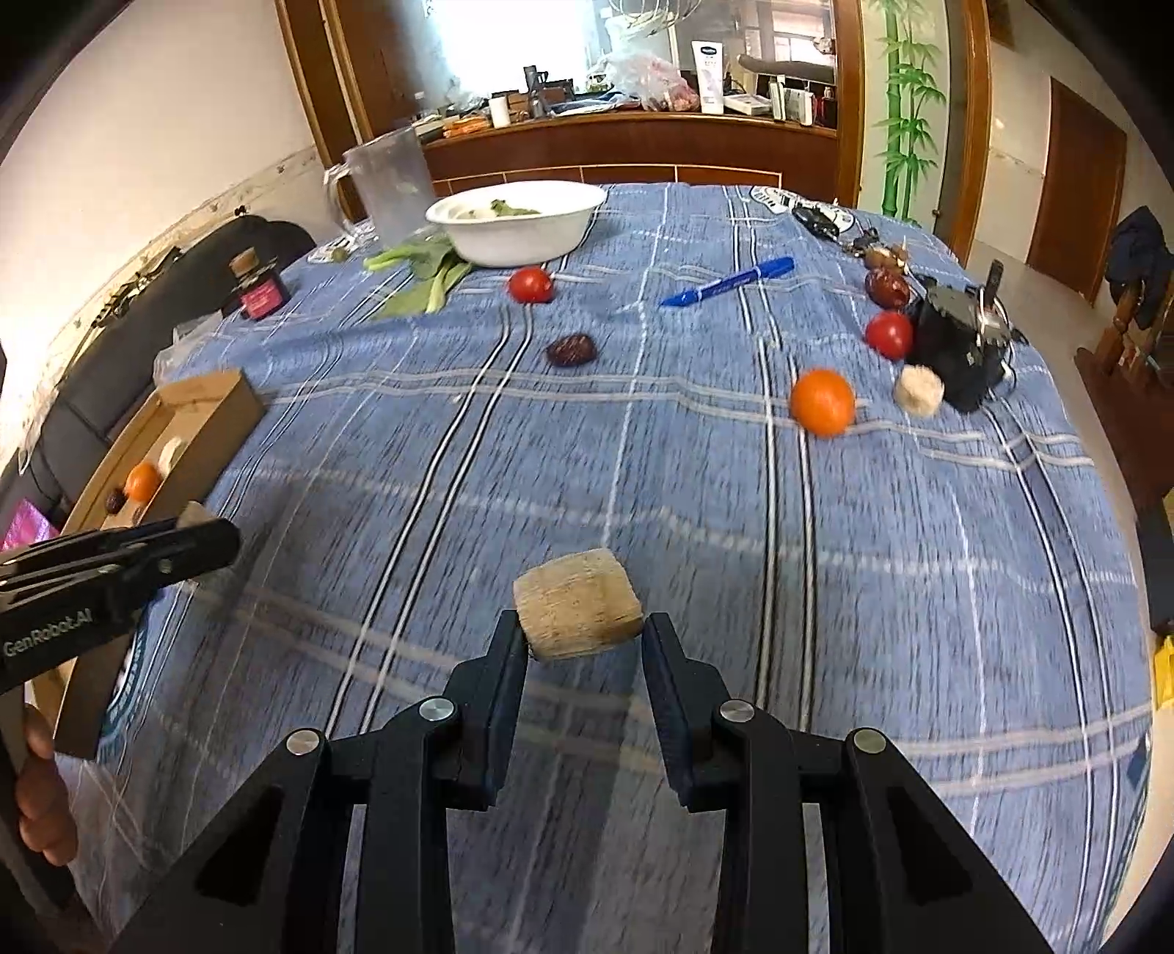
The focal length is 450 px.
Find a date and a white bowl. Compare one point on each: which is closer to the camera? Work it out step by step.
Date: at (571, 351), depth ~ 23.2 cm
White bowl: at (514, 221), depth ~ 27.8 cm
Comparison: 23.2 < 27.8
Closer: date
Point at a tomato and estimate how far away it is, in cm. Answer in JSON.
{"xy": [530, 285], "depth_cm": 27.5}
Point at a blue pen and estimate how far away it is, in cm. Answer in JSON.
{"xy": [727, 283], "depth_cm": 27.3}
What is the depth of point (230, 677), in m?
0.150
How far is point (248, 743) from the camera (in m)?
0.131
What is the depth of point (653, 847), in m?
0.102
